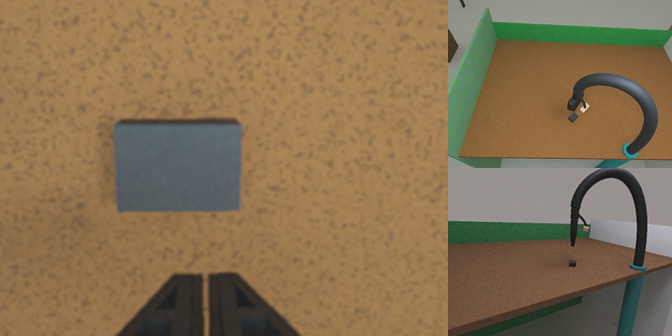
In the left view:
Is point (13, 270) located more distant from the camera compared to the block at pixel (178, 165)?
yep
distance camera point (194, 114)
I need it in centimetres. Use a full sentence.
In camera coordinates, point (194, 114) has a depth of 20.2 cm.
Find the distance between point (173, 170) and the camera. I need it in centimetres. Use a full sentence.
Looking through the camera, point (173, 170) is about 18.5 cm away.
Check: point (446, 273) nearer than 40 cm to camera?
yep
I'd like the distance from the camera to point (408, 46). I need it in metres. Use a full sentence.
From where the picture was taken, point (408, 46) is about 0.203 m away.
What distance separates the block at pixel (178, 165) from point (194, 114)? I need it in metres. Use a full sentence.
Measured point to point, the block at pixel (178, 165) and point (194, 114) are 0.032 m apart.
